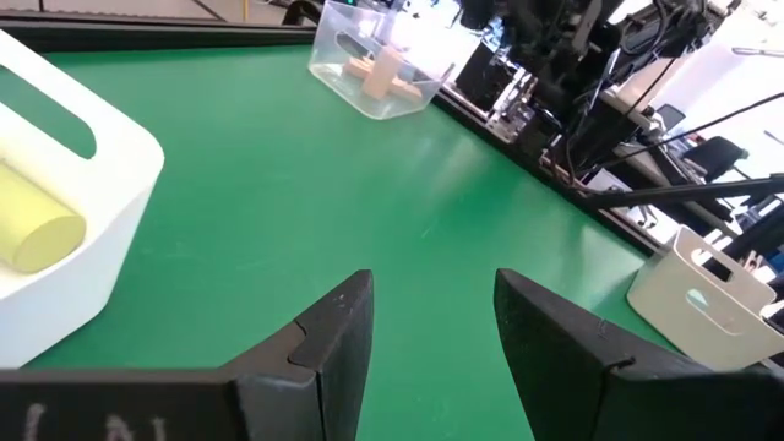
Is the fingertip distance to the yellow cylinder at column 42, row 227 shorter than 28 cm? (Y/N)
Y

